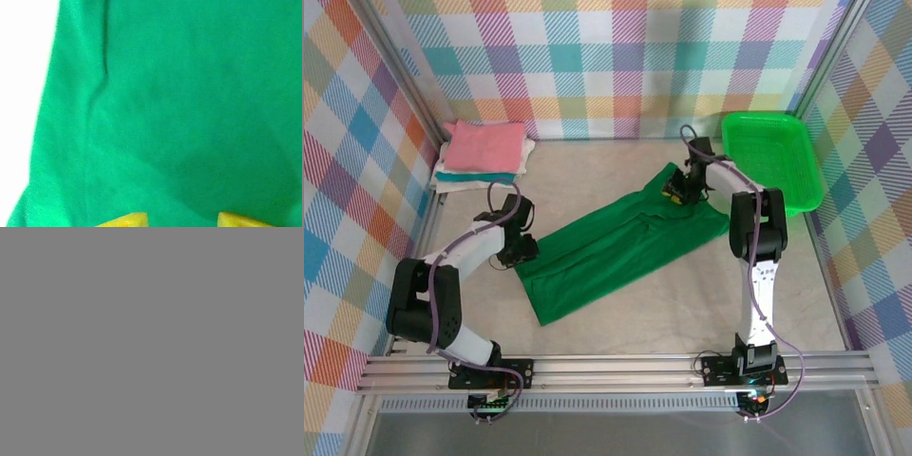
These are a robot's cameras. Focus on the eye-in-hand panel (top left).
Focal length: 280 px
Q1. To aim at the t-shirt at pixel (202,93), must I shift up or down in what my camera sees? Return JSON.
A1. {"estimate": "up"}

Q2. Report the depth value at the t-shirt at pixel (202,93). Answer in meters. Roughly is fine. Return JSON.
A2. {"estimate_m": 0.09}

